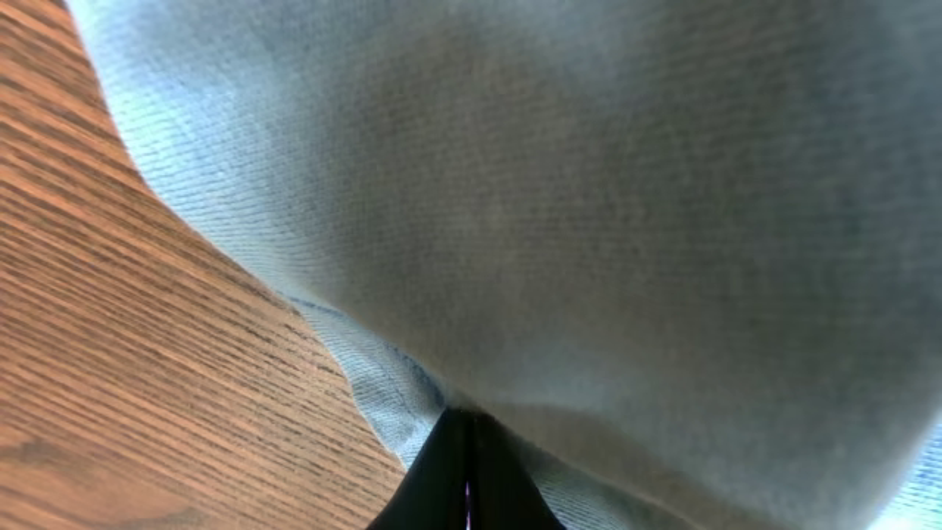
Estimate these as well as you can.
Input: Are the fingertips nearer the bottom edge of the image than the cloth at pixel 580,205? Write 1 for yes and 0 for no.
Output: 1
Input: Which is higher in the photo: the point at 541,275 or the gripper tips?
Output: the point at 541,275
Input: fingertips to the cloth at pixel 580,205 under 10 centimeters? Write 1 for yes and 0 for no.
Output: 1
